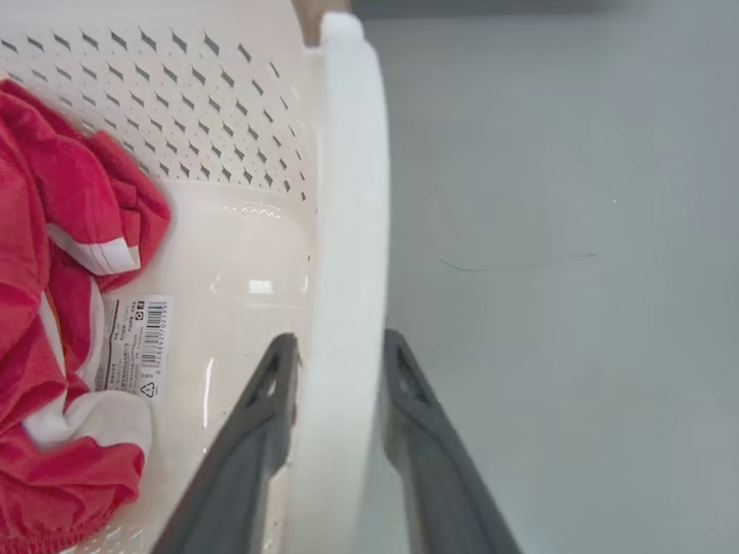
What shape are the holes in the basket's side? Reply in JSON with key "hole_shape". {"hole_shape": "diamond"}
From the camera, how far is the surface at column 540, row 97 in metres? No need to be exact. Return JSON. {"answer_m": 0.23}
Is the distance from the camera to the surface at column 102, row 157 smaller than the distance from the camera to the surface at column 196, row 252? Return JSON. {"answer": true}
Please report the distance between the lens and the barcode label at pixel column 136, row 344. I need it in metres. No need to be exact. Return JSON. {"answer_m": 0.21}
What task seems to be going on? Gripping a laundry basket by its rim
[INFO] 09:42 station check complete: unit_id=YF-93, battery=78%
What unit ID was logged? YF-93
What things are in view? White basket, red and white clothing, barcode sticker, gripper fingers, grey floor
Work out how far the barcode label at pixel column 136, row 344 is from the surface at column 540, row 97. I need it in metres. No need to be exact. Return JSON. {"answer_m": 0.25}
